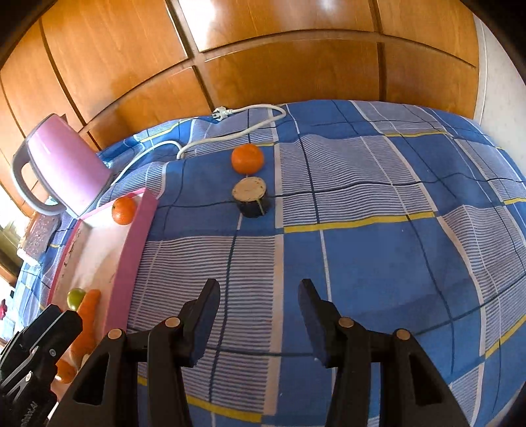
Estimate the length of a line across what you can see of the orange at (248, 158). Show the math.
Real size ≈ 3.9 cm
Edges: (231, 163), (263, 155)
Apparent size = √((263 - 231)² + (163 - 155)²) = 33 px
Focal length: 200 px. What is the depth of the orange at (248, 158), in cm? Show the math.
Distance = focal length × real size / apparent size = 200 × 3.9 / 33 = 23.6 cm
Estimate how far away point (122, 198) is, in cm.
22.1
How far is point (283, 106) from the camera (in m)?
0.34
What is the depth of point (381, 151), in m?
0.21
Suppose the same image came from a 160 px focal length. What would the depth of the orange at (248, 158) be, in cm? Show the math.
Distance = focal length × real size / apparent size = 160 × 3.9 / 33 = 18.9 cm
